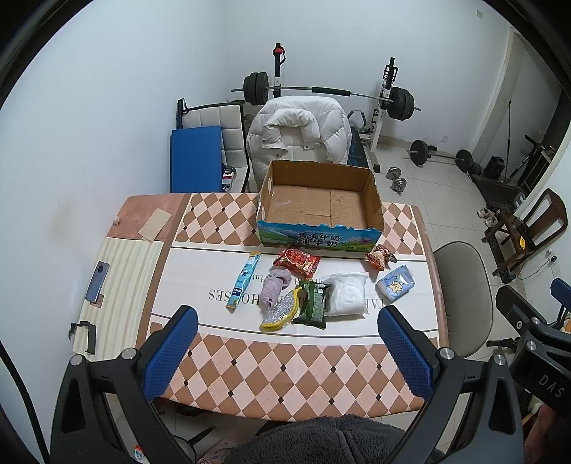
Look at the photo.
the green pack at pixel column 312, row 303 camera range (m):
0.501
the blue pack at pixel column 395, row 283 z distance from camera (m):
0.541
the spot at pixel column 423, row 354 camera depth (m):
0.070
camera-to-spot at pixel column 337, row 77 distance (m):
1.598
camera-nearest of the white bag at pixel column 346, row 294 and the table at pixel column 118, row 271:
white bag
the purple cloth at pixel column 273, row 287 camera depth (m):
0.532
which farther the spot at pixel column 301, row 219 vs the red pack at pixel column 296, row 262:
spot at pixel column 301, row 219
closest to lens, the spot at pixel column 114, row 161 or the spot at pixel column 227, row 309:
spot at pixel column 227, row 309
